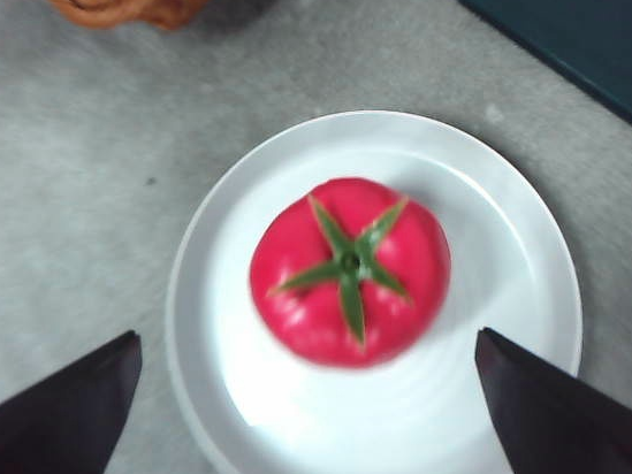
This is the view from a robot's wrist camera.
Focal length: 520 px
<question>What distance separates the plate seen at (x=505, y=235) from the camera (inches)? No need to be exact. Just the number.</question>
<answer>9</answer>
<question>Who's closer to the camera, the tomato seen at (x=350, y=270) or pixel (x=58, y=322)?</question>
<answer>tomato seen at (x=350, y=270)</answer>
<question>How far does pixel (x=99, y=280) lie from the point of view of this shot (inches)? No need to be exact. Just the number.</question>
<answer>12</answer>
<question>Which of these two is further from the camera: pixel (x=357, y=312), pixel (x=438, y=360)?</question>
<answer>pixel (x=438, y=360)</answer>
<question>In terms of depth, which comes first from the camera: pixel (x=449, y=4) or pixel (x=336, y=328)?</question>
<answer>pixel (x=336, y=328)</answer>
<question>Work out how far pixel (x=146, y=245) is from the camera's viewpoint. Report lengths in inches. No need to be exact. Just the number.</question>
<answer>11</answer>
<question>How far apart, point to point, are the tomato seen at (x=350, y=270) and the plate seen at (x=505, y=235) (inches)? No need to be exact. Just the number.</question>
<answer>3</answer>
